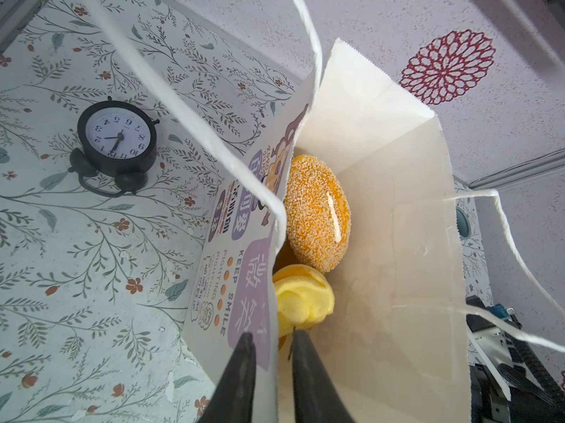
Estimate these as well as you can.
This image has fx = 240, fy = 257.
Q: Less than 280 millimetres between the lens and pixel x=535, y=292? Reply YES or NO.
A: NO
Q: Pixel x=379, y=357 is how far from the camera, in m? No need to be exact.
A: approx. 0.18 metres
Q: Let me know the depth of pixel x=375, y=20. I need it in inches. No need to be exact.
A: approx. 18 inches
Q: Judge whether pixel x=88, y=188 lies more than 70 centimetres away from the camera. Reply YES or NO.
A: NO
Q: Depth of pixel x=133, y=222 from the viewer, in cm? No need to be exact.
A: approx. 31 centimetres
